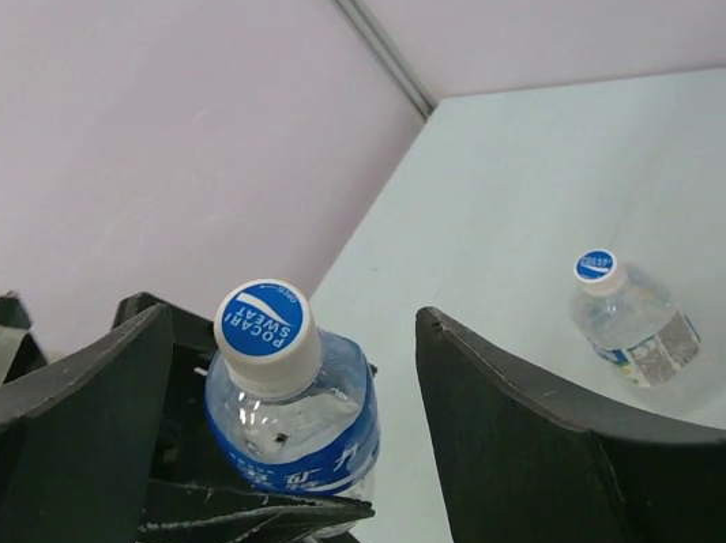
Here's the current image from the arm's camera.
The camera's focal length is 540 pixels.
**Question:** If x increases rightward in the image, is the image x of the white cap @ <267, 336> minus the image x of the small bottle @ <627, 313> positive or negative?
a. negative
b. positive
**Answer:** a

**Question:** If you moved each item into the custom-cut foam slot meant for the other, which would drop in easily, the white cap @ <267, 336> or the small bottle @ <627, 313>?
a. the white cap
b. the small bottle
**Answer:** a

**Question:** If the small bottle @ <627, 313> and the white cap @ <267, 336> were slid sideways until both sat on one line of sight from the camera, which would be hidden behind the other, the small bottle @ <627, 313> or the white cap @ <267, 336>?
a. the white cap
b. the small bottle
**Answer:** b

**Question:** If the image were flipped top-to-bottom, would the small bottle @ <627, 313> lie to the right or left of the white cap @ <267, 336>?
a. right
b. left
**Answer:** a

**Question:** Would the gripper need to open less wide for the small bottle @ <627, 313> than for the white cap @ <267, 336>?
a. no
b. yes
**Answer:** a

